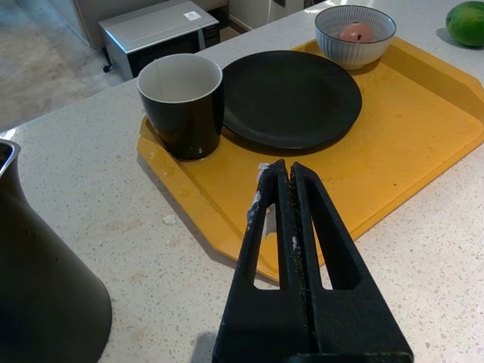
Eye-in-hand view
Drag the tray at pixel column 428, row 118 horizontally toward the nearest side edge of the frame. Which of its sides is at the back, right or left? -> left
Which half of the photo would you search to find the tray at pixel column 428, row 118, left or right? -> right
